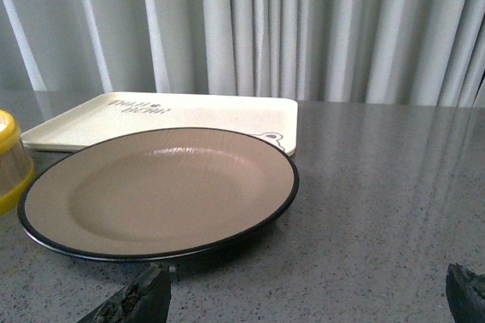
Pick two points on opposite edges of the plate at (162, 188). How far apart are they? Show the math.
Actual size ≈ 21.2 cm
Edge pixels: (18, 208), (298, 180)
Size in pixels = √((298 − 18)² + (208 − 180)²) = 281 px
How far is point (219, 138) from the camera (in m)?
0.38
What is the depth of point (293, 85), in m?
0.69
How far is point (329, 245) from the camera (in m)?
0.29
